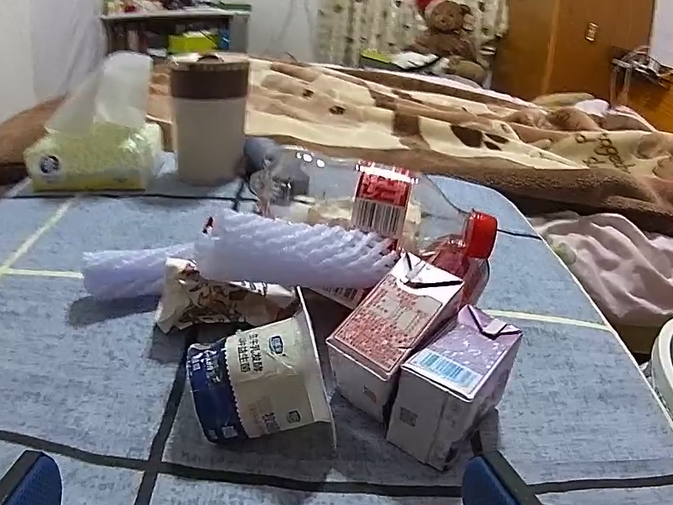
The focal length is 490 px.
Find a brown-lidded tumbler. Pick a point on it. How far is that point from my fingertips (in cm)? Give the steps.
Where the fingertips would meet: pixel (263, 441), depth ≈ 13.1 cm
Brown-lidded tumbler: pixel (208, 118), depth ≈ 45.9 cm
Ahead = object depth − fingertip depth = 45.9 − 13.1 = 32.8 cm
Right of the fingertips ≈ -5.5 cm
Down from the fingertips ≈ -22.9 cm
Distance = √(ahead² + right² + down²) = √(32.8² + (-5.5)² + (-22.9)²) = 40.4 cm
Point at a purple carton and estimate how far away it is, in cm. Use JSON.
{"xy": [453, 397], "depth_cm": 19.3}
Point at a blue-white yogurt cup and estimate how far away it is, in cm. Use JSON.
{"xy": [262, 389], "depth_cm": 20.8}
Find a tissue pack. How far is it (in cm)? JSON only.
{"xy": [95, 154], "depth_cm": 45.6}
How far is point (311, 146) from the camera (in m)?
0.781
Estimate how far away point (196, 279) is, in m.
0.281
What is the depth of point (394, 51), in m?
2.379
